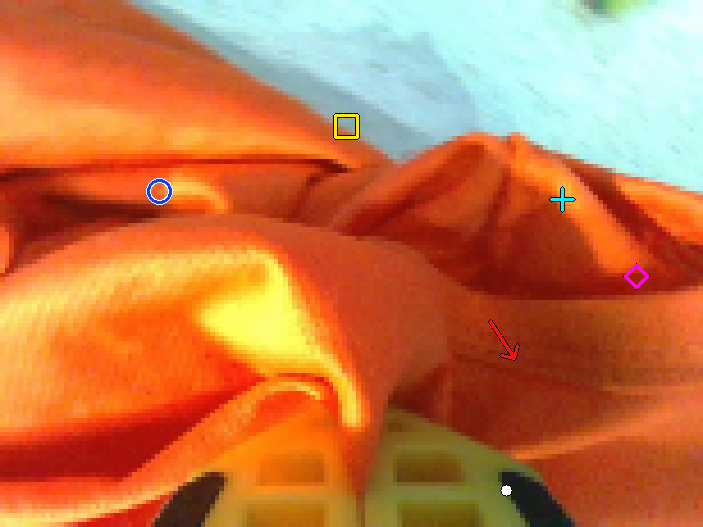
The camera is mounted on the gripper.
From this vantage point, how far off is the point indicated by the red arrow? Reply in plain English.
Estimated at 0.116 m.
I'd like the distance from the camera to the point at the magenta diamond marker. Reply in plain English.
Roughly 0.127 m.
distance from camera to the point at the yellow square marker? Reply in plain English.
Somewhere near 0.172 m.
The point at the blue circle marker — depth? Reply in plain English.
I'd say 0.129 m.
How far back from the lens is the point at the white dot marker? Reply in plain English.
0.058 m.
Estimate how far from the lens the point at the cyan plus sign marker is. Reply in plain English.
Roughly 0.137 m from the viewpoint.
